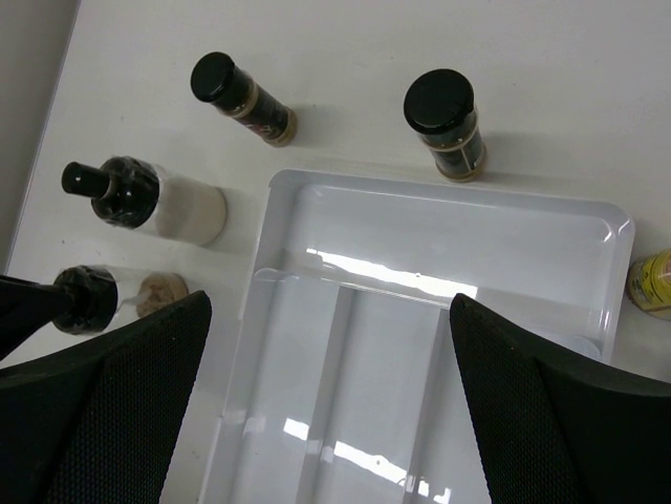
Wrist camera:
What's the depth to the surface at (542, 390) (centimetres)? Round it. 8 centimetres
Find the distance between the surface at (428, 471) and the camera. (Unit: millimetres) 306 millimetres
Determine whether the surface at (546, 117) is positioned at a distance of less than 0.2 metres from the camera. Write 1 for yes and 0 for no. 0
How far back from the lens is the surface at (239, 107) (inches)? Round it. 13 inches
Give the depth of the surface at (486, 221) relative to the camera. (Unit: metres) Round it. 0.32 metres
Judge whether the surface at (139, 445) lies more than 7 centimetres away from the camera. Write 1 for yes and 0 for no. 1
